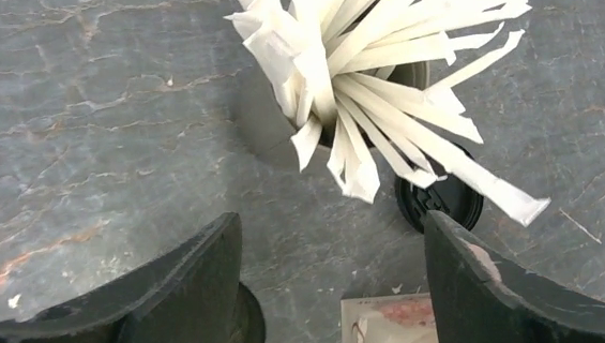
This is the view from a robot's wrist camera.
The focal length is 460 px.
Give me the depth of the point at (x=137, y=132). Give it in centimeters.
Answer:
About 39.3 cm.
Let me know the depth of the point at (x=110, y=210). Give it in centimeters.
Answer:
About 38.5 cm.
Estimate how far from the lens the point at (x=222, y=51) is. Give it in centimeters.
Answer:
About 41.2 cm.
